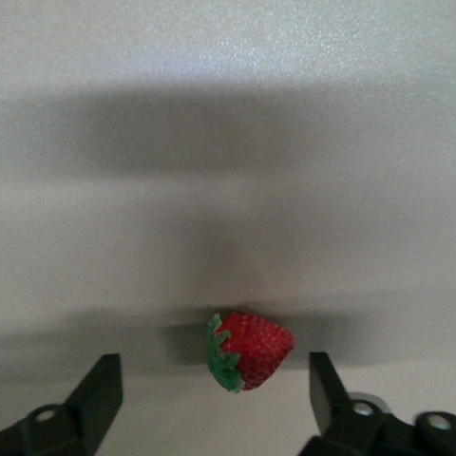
Find how much the strawberry is above or below the end effector axis, per the wrist camera. Answer: 17 mm up
Tell me if the strawberry is further right than the fingers. True or false? Answer: true
Estimate depth: the strawberry. Answer: 142 mm
